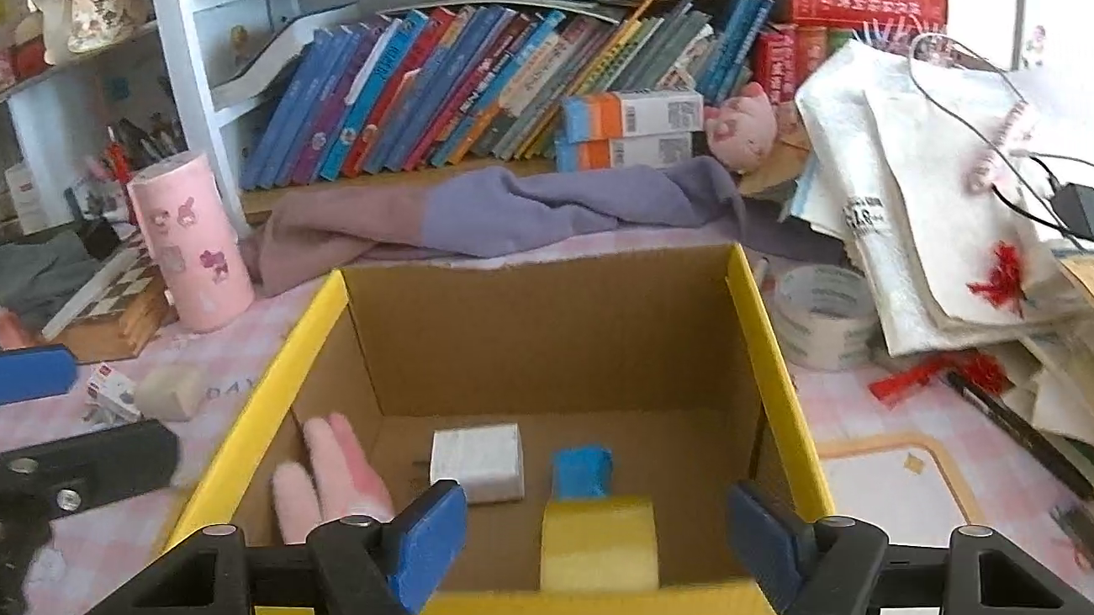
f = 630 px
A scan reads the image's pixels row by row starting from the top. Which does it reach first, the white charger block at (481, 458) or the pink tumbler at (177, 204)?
the pink tumbler
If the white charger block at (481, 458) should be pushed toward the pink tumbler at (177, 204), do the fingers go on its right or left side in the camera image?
right
